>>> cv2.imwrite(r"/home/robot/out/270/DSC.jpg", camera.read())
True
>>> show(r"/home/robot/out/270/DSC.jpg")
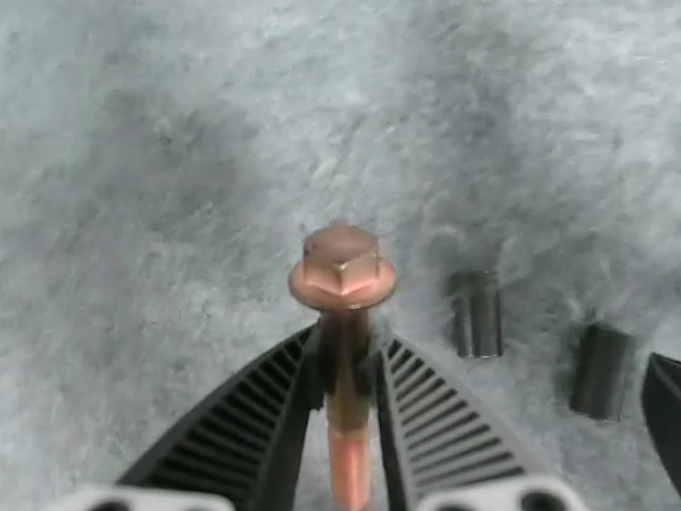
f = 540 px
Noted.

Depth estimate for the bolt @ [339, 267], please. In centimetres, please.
Roughly 10.9 cm.
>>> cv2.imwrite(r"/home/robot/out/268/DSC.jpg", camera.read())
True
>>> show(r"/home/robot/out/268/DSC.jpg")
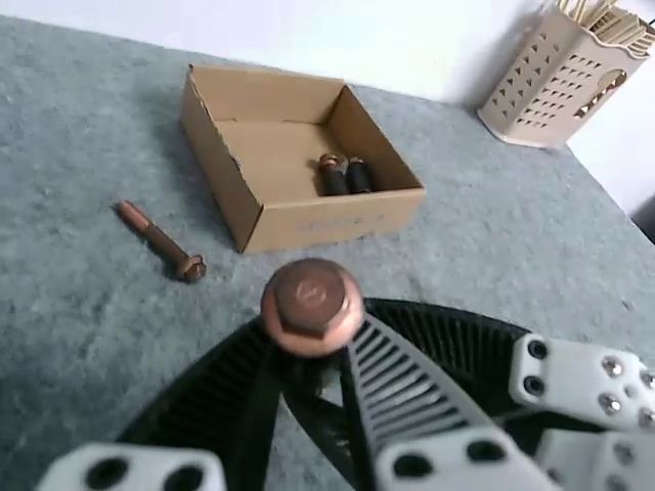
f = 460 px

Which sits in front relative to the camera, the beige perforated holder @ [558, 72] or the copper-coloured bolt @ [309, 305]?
The copper-coloured bolt.
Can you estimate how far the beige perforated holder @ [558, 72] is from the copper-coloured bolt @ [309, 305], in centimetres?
Roughly 60.8 cm.
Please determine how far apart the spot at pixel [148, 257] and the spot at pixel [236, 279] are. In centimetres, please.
Roughly 5.8 cm.
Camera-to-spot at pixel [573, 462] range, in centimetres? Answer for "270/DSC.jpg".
Roughly 20.3 cm.
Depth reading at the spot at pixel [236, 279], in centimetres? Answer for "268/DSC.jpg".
Roughly 31.4 cm.
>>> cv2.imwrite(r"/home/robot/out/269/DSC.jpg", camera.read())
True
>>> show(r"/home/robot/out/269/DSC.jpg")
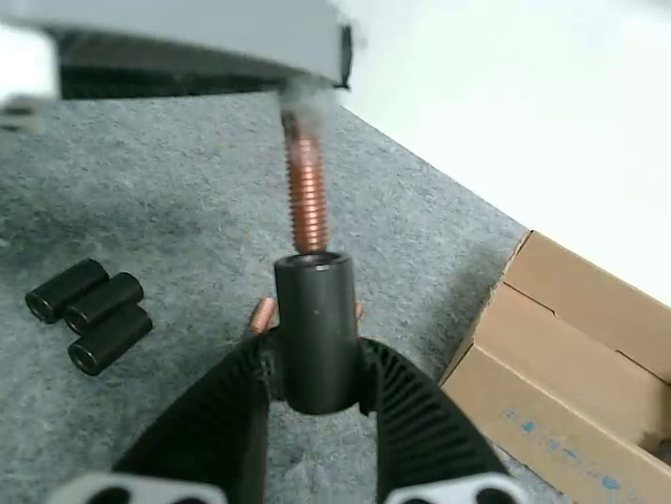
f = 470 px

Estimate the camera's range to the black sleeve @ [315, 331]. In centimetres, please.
Roughly 11.1 cm.
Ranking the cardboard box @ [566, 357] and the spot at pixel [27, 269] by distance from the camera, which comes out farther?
The cardboard box @ [566, 357].
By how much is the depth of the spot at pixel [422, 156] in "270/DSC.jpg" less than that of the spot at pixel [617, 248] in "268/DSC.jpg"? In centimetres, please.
31.2 cm.
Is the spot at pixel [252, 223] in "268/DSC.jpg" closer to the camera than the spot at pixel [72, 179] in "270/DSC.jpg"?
Nope.
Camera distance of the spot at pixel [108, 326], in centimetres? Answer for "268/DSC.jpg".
Roughly 26.3 cm.
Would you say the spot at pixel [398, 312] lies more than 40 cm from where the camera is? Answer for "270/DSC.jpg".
Nope.
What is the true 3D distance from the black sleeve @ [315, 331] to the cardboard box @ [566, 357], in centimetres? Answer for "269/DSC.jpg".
Roughly 27.7 cm.
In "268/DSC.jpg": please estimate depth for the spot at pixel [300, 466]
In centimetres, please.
Roughly 25.2 cm.
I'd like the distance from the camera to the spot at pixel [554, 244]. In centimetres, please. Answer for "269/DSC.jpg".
Roughly 34.1 cm.
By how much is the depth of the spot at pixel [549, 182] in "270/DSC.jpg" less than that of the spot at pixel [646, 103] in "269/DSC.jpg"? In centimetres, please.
16.0 cm.
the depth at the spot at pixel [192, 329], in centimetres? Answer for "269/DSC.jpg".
Roughly 24.9 cm.
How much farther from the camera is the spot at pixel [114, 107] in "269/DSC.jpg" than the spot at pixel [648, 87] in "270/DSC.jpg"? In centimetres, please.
16.9 cm.
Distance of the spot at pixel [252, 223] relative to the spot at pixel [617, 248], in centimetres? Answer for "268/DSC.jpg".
Roughly 44.9 cm.
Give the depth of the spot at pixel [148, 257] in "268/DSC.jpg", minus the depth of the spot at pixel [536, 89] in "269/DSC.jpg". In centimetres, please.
-12.1 cm.
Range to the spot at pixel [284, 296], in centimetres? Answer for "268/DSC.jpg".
Roughly 11.3 cm.
